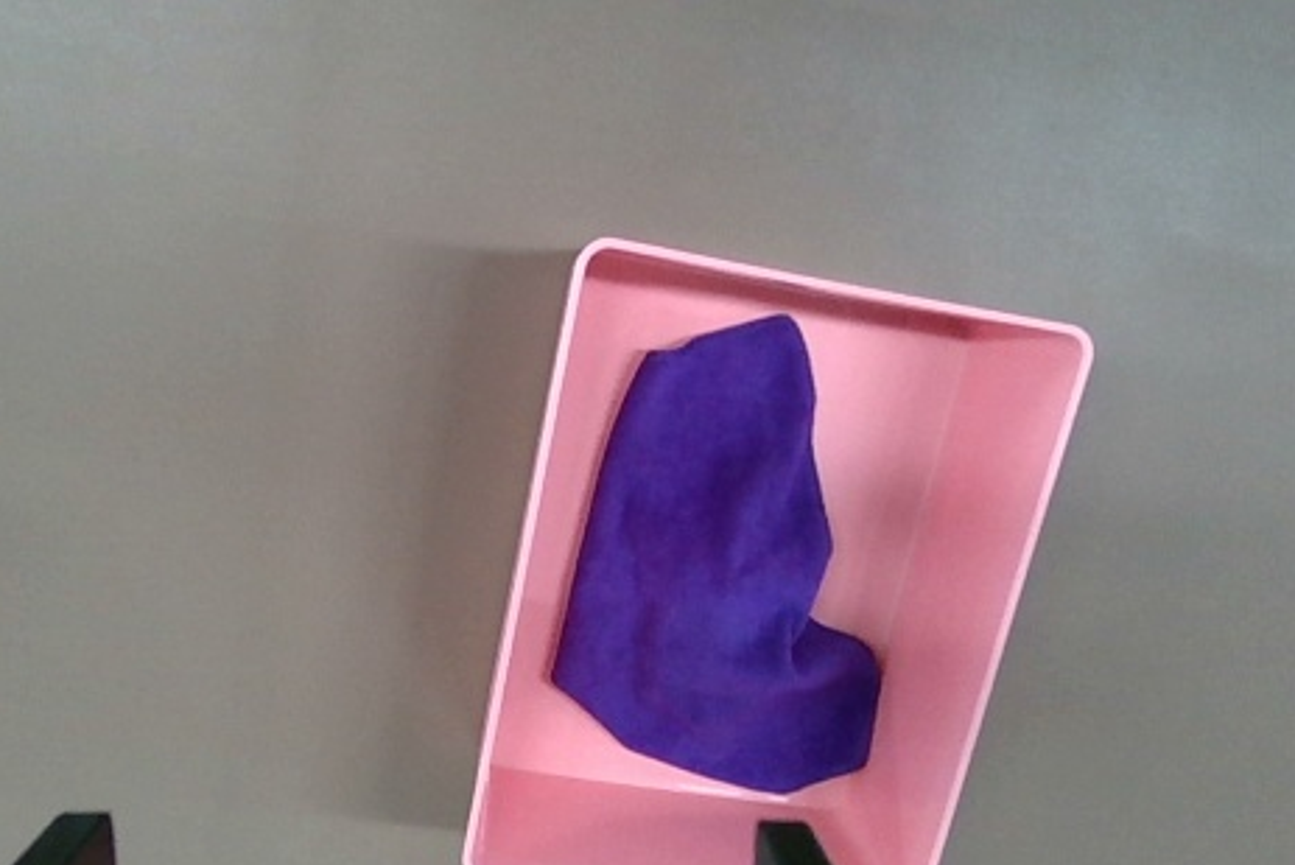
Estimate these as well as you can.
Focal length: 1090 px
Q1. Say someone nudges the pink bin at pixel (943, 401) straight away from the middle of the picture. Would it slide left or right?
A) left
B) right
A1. B) right

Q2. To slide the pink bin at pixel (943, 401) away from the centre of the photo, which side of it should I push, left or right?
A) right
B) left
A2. B) left

